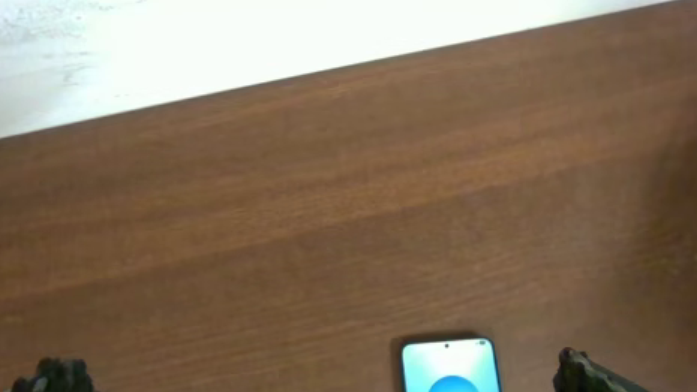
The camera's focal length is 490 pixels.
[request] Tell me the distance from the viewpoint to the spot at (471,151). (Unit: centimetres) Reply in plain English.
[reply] About 45.0 centimetres from the camera.
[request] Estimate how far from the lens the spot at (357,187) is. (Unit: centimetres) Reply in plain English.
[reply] Somewhere near 43.2 centimetres.
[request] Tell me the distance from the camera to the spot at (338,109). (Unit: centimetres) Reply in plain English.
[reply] It's about 45.5 centimetres away.
